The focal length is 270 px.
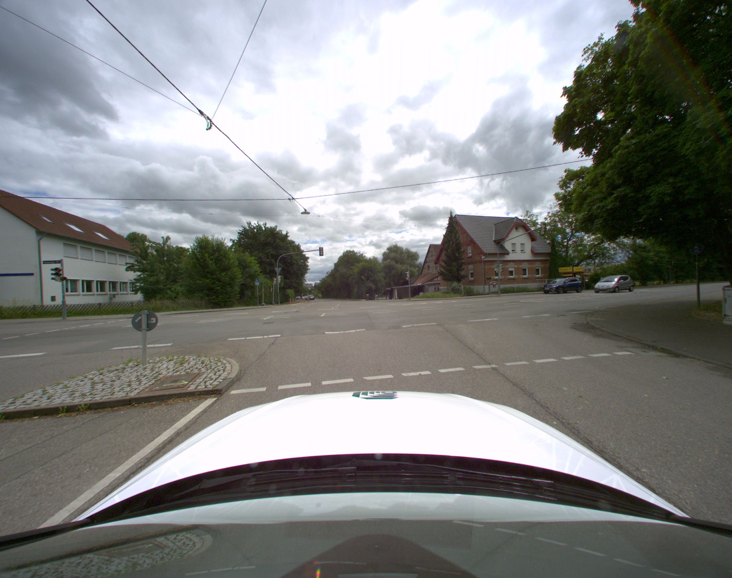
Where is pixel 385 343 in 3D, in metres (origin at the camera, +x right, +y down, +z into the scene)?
(0.39, 1.46, 7.22)

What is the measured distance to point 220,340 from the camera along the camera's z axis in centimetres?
877

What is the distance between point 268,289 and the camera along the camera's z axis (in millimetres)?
41215

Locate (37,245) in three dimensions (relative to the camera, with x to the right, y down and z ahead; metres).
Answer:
(-27.42, -3.36, 22.53)

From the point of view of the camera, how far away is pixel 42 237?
23.0 m

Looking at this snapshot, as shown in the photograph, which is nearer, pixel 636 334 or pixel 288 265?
pixel 636 334

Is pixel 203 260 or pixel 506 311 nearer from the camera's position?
pixel 506 311

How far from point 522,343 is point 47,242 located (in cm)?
3588

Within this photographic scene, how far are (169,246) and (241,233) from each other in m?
14.4

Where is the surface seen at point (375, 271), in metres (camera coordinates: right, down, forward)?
(0.75, -2.88, 48.92)

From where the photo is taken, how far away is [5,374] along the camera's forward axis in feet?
18.8

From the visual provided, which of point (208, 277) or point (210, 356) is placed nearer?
point (210, 356)

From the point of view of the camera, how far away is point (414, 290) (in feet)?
171

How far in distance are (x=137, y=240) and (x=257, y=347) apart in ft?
253

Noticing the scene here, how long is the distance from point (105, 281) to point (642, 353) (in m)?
43.1

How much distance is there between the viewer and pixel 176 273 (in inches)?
1237

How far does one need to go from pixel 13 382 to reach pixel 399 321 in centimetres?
1020

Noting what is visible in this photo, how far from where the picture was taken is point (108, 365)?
5448 mm

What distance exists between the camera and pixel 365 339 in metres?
7.85

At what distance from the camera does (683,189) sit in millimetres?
7286

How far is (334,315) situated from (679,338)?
12333mm

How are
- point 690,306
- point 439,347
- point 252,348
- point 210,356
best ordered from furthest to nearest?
point 690,306 → point 252,348 → point 439,347 → point 210,356

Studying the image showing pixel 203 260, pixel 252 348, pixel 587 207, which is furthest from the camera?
pixel 203 260
